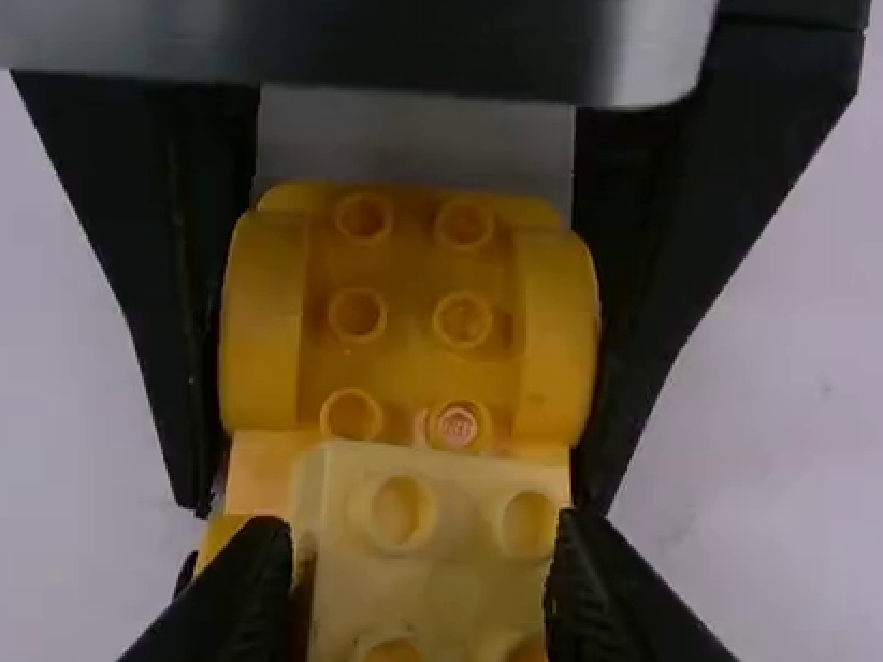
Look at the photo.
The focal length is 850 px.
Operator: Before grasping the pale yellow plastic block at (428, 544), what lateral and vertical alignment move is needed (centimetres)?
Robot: 0.0 cm left; 0.1 cm up
